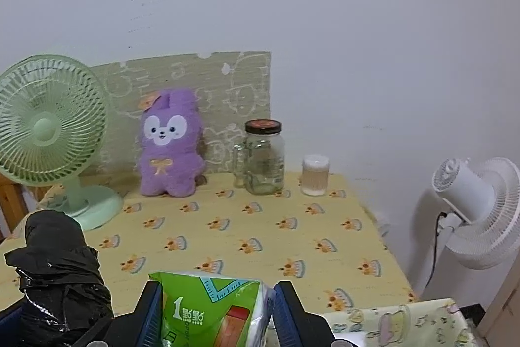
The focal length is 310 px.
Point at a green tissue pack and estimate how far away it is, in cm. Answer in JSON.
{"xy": [211, 319], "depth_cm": 9.7}
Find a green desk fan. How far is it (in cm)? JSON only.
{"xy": [48, 136], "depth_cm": 39.2}
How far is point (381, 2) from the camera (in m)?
0.477
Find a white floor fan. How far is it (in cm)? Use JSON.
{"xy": [478, 210], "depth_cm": 50.4}
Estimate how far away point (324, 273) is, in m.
0.398
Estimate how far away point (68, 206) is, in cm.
55.6
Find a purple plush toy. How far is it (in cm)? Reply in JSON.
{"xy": [171, 146], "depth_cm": 58.0}
